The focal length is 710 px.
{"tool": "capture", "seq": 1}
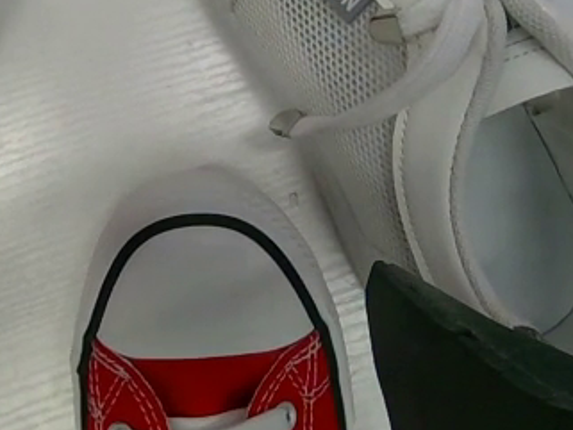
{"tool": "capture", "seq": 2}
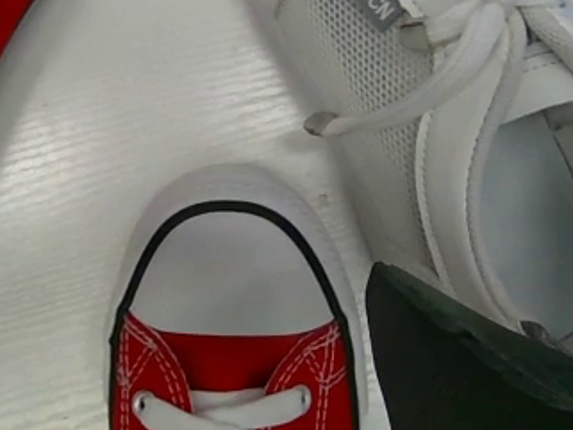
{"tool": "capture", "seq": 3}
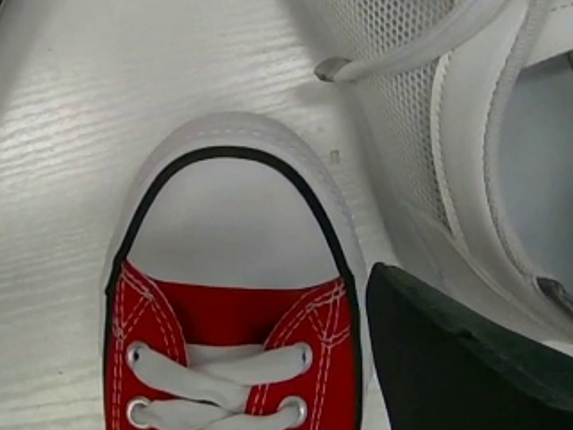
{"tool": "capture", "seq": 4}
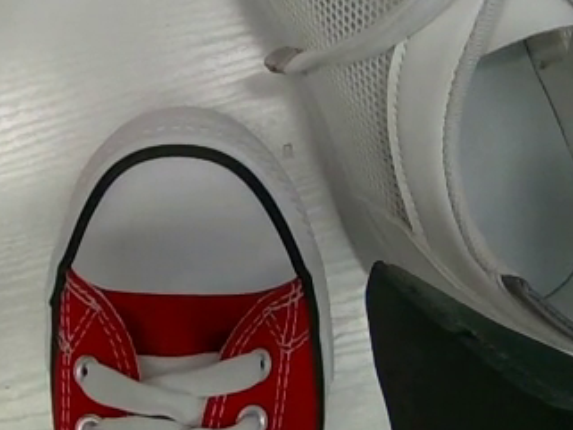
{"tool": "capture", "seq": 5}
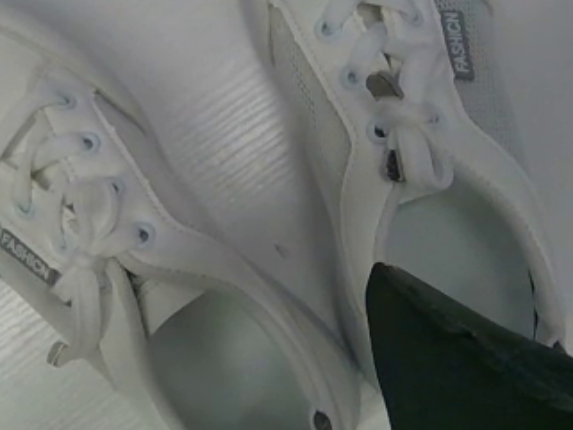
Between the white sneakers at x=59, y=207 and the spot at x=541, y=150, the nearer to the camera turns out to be the white sneakers at x=59, y=207.
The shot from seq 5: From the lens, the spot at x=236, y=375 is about 30 centimetres away.
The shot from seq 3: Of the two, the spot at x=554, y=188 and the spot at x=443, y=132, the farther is the spot at x=554, y=188.
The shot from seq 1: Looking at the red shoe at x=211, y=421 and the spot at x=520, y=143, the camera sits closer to the red shoe at x=211, y=421.
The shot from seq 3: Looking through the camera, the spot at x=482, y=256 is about 20 centimetres away.
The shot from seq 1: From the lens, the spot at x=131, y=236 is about 20 centimetres away.
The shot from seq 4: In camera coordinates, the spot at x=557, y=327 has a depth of 17 centimetres.
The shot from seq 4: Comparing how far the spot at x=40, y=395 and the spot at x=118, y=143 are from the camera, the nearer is the spot at x=118, y=143.
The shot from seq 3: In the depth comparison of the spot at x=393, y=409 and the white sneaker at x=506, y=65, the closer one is the spot at x=393, y=409.
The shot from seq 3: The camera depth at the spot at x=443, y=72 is 19 centimetres.
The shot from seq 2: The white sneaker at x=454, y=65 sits 18 centimetres from the camera.
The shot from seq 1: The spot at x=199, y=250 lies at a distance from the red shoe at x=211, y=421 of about 5 centimetres.
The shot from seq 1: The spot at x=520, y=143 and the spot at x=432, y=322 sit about 15 centimetres from each other.
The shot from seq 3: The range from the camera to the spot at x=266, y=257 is 21 centimetres.
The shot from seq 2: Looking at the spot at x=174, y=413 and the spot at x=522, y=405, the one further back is the spot at x=174, y=413.
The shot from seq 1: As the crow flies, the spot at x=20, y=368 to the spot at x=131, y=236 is 8 centimetres.
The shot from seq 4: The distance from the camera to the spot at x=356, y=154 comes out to 20 centimetres.
